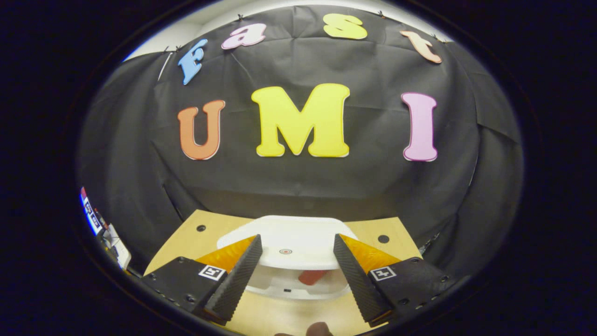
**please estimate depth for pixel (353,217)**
61.7 cm.

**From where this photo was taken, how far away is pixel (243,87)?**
46.0 cm.

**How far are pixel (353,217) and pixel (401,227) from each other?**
26.6 cm.

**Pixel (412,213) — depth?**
55.7 cm.

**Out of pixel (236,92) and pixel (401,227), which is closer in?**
Pixel (236,92).

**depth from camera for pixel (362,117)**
44.4 cm.

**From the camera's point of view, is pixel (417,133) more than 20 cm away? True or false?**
True.

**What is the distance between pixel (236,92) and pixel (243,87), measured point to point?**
3.9 cm.

